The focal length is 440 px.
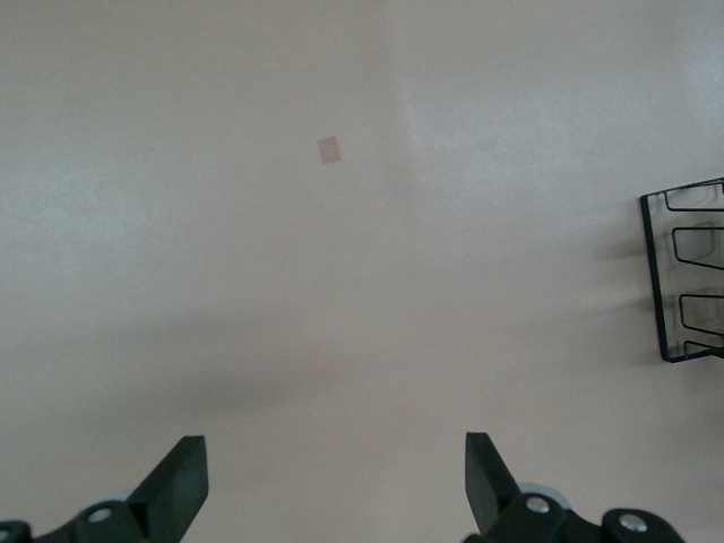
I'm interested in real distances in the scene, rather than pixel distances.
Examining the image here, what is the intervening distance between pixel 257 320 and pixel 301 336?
0.060m

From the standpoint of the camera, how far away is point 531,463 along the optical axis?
1.952 ft

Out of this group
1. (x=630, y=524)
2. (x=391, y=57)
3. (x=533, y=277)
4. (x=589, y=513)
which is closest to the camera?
(x=630, y=524)

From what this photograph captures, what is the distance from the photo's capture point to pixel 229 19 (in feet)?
1.700

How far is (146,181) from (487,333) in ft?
1.543

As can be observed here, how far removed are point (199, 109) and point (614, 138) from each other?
518 mm

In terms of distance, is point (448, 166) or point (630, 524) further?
point (448, 166)

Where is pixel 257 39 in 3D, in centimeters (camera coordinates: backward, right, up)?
(-52.2, -13.0, 28.5)

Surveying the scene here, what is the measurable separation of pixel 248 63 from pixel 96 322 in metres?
0.375

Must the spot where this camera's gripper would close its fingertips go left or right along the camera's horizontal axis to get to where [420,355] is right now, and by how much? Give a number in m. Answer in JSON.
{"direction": "right", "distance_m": 0.082}

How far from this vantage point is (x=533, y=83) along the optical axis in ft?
1.768

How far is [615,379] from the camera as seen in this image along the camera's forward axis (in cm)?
58.6

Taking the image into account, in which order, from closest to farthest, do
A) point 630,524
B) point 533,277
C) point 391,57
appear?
1. point 630,524
2. point 391,57
3. point 533,277

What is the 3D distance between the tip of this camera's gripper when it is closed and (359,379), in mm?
416

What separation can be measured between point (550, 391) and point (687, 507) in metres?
0.265

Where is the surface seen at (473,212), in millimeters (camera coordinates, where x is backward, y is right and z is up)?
(-555, 136, 81)

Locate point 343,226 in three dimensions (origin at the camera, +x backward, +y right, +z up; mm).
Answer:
(-551, -28, 62)

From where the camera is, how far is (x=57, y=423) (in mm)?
566

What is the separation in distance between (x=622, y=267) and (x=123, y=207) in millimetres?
640

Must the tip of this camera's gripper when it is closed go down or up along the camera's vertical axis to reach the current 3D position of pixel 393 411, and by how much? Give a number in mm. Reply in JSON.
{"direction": "down", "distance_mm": 116}

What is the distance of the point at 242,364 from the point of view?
1.858 feet

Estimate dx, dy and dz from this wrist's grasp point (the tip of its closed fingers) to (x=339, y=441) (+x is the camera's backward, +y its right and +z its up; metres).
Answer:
(-0.418, -0.024, -0.158)

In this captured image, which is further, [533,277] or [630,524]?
[533,277]

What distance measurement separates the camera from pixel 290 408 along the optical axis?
1.885ft

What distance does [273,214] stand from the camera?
54.6cm

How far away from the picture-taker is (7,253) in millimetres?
540

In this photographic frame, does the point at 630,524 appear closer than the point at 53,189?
Yes
